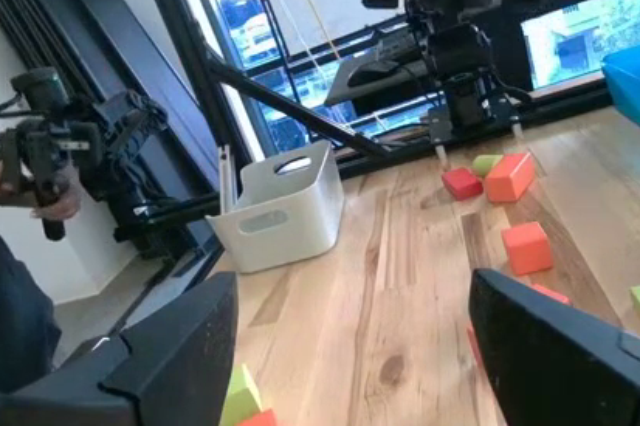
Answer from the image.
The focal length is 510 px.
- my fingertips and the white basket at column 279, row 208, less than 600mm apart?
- yep
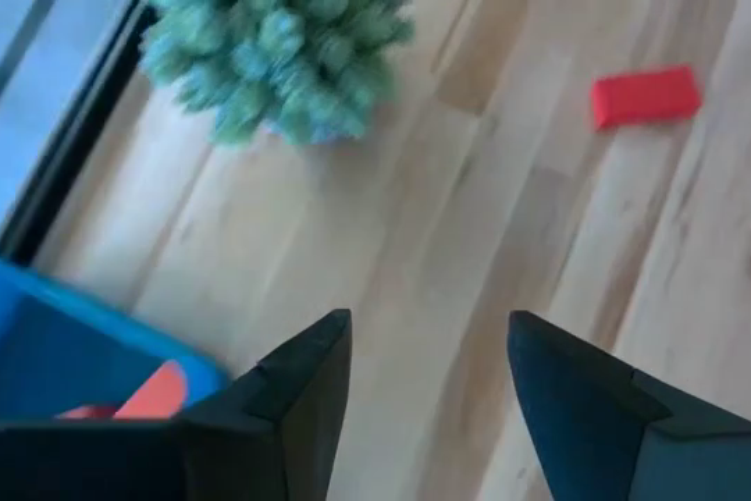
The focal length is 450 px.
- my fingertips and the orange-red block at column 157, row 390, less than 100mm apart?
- nope
